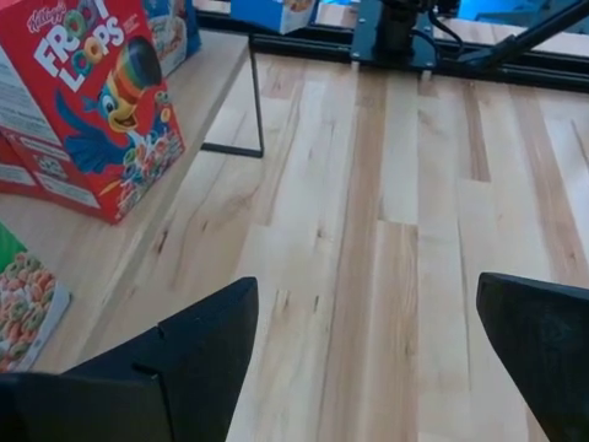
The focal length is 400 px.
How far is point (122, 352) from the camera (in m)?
0.065
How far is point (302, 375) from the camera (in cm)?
33.0
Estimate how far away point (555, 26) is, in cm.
54.0
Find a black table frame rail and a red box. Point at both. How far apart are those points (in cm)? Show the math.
Black table frame rail: at (504, 62), depth ~ 60.4 cm
Red box: at (69, 87), depth ~ 17.0 cm
Offset in the image plane ~ 42.5 cm
Depth offset = 60.4 - 17.0 = 43.4 cm
Straight-line distance = sqrt(offset in the image plane**2 + depth offset**2) = sqrt(42.5**2 + 43.4**2) = 60.7 cm
